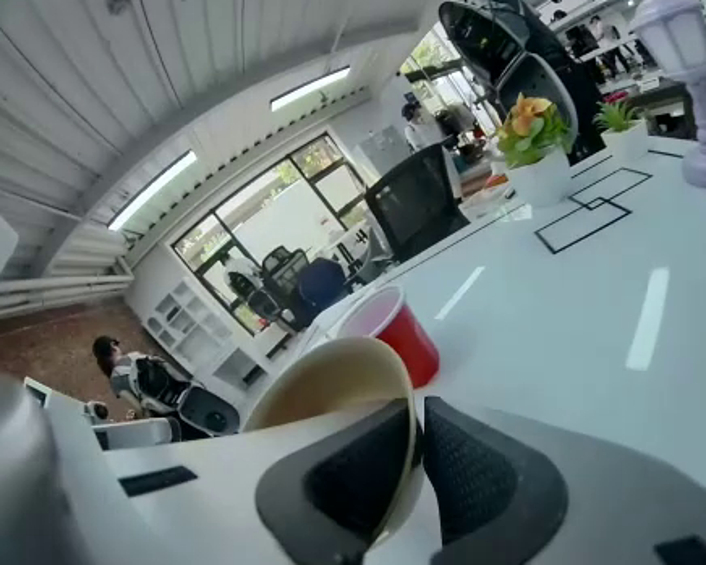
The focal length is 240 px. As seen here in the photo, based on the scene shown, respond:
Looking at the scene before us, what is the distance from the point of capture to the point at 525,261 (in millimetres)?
220

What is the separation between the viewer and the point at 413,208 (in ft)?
3.622

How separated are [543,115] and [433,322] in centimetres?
28.9

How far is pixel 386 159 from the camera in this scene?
4.321m

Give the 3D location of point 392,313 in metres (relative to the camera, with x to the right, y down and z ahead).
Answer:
(0.028, 0.022, 0.172)

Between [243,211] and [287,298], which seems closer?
[287,298]

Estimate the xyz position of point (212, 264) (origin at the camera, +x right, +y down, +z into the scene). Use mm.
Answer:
(-2437, -300, 4175)

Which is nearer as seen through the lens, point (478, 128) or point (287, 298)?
point (287, 298)

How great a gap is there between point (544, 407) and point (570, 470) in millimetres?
40

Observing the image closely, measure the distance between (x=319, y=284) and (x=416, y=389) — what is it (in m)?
2.148

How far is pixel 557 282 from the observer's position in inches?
6.52

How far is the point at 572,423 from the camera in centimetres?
8.8

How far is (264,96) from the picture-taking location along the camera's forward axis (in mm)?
2818

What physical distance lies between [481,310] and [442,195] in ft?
3.559

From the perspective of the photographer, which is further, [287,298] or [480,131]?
[480,131]

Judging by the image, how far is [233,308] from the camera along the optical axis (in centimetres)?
432.7

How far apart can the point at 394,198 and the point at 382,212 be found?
83 mm

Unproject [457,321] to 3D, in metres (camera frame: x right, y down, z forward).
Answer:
(0.107, 0.041, 0.236)

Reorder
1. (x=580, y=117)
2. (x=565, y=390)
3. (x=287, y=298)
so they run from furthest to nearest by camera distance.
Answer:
(x=287, y=298) → (x=580, y=117) → (x=565, y=390)

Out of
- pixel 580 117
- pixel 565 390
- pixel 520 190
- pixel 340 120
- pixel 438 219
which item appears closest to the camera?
pixel 565 390

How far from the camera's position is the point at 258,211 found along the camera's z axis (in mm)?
4274

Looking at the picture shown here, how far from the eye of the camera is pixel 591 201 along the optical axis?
195mm

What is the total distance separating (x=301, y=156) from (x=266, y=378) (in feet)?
12.578
